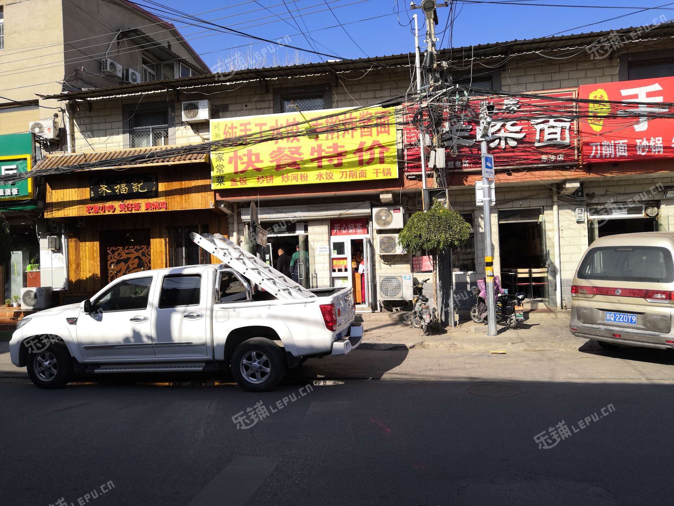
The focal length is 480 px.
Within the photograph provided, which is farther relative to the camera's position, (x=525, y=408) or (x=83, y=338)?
(x=83, y=338)

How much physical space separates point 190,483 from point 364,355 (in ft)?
18.1

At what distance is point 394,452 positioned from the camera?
176 inches

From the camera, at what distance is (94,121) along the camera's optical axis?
51.2ft

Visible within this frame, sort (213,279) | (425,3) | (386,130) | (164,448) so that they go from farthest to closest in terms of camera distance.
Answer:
(386,130) > (425,3) > (213,279) > (164,448)

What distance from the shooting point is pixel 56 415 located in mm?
6043

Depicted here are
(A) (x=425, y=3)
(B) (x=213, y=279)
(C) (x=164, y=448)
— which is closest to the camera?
(C) (x=164, y=448)

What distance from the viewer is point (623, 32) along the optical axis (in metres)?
12.0

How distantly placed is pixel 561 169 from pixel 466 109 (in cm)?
301

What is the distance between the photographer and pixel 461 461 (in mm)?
4215

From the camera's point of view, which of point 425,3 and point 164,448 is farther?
point 425,3

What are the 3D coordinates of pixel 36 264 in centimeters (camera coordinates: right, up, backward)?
(-1008, -40, -1602)

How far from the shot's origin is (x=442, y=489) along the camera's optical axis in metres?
3.72

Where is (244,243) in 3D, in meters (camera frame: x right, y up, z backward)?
(-2.13, 0.21, -10.94)

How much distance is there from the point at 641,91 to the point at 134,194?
14069mm

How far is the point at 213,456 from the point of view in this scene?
14.9 feet

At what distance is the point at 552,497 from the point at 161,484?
3107 mm

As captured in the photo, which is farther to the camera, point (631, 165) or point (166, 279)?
point (631, 165)

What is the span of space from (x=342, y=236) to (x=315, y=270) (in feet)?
4.22

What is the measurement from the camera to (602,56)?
12742mm

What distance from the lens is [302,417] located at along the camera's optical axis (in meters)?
5.57

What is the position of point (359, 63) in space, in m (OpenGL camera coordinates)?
(0.60, 5.16, -12.98)

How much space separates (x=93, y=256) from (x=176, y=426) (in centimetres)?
1202
